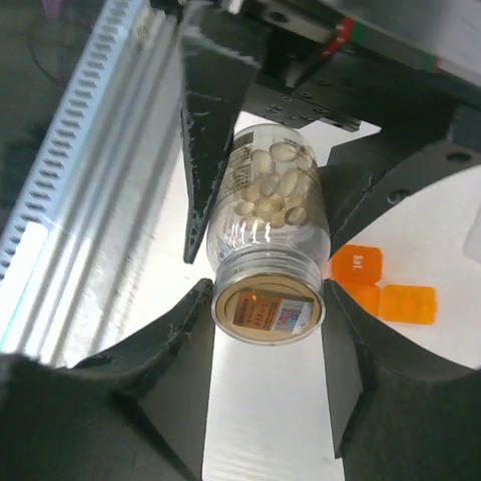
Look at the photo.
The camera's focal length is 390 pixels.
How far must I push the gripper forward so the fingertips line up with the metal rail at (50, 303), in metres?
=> 0.086 m or so.
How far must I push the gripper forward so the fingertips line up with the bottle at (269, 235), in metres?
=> 0.010 m or so.
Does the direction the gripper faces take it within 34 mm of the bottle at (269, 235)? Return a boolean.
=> true
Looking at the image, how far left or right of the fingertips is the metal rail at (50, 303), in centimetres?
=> 18.7 cm left, roughly.
